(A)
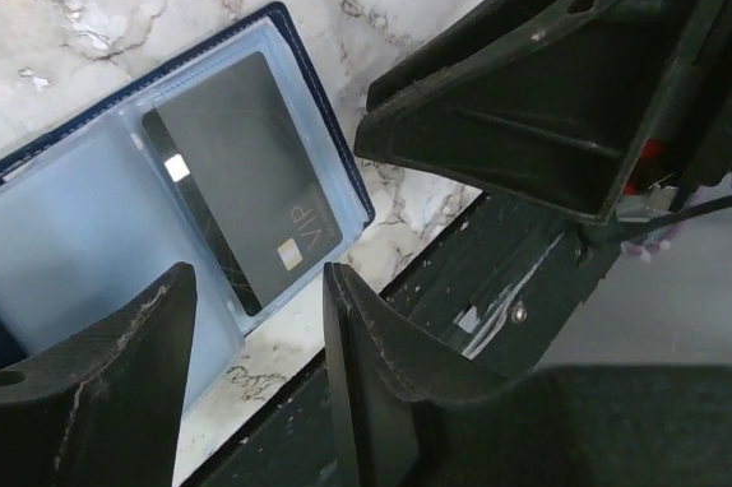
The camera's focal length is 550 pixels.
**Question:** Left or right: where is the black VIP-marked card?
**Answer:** Left

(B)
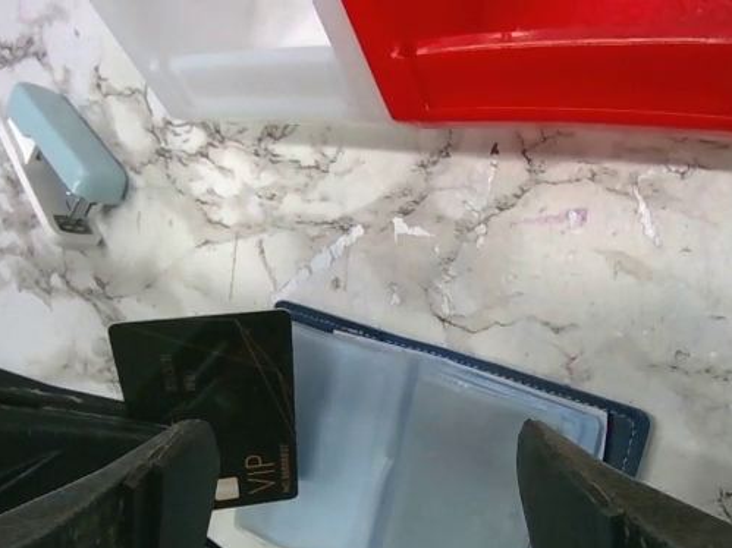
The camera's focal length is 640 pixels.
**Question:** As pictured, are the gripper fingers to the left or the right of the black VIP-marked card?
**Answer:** Right

